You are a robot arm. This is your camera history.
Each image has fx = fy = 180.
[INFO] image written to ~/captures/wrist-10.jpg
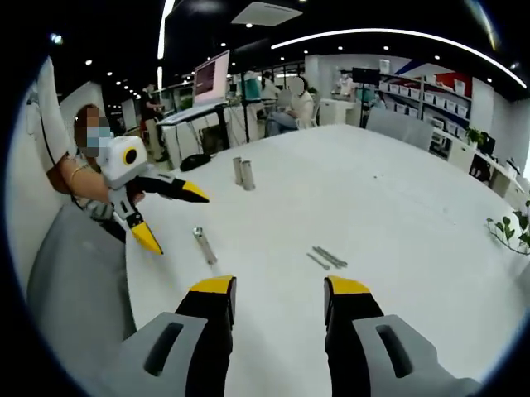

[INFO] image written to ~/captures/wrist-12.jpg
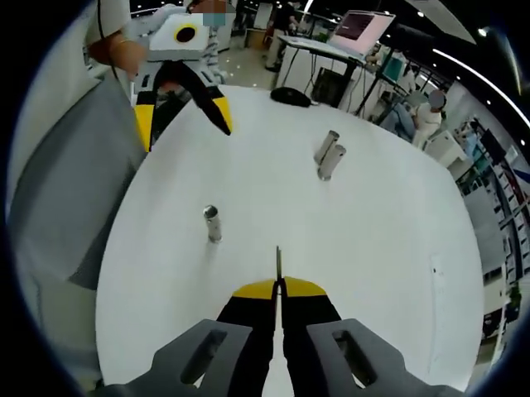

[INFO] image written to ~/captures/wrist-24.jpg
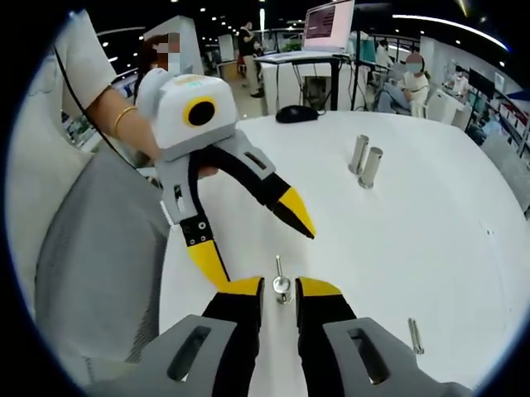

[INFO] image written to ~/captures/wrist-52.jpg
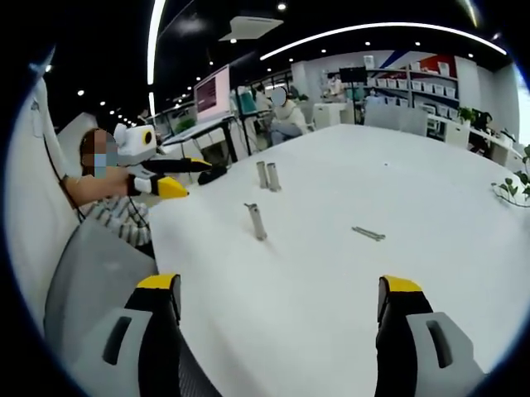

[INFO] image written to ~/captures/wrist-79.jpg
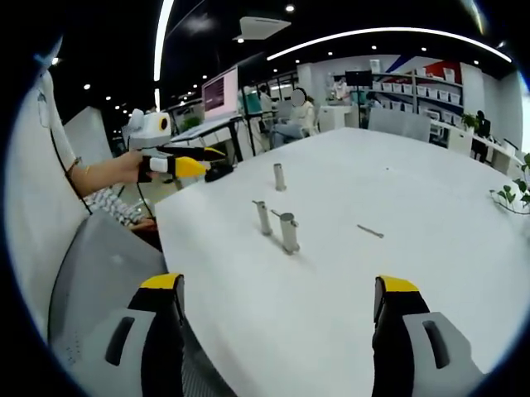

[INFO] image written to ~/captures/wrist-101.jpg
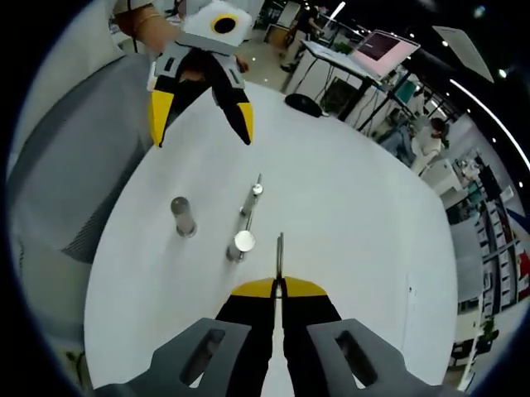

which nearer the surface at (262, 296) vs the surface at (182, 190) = surface at (262, 296)
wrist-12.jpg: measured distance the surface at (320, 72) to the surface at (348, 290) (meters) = 1.976
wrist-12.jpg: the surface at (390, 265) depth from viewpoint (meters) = 0.226
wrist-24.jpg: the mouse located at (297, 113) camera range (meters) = 0.392
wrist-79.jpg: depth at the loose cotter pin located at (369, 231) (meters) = 0.261
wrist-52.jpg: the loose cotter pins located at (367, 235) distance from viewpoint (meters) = 0.240
